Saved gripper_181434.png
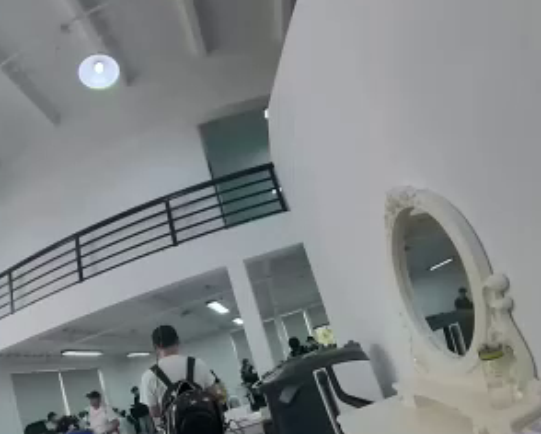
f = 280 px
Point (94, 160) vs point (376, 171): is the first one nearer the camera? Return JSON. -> {"result": false}
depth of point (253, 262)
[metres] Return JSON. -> {"result_m": 3.45}
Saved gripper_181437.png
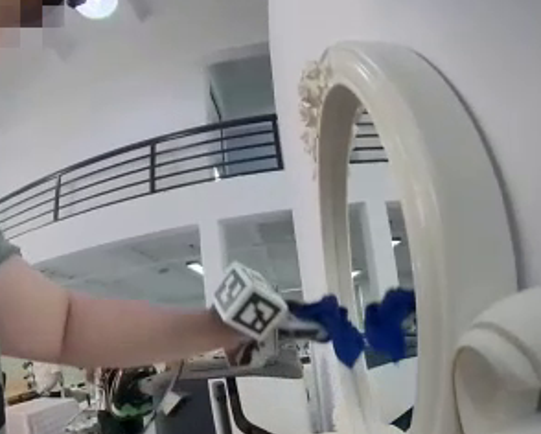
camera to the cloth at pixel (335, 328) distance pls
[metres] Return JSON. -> {"result_m": 0.40}
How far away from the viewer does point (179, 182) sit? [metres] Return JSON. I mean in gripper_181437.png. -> {"result_m": 3.31}
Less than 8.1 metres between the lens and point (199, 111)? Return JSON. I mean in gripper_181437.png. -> {"result": true}
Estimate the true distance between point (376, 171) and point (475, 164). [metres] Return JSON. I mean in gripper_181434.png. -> {"result_m": 0.58}
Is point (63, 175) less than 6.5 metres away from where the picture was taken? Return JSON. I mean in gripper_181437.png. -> {"result": true}
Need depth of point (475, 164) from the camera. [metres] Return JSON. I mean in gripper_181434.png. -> {"result_m": 0.66}
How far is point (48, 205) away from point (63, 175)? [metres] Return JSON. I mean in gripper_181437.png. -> {"result_m": 0.45}
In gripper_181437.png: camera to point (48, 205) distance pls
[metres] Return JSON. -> {"result_m": 3.43}
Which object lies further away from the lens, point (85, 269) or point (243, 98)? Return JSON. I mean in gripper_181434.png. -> {"result": "point (243, 98)"}
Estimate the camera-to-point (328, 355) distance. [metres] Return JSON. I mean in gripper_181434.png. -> {"result_m": 1.38}
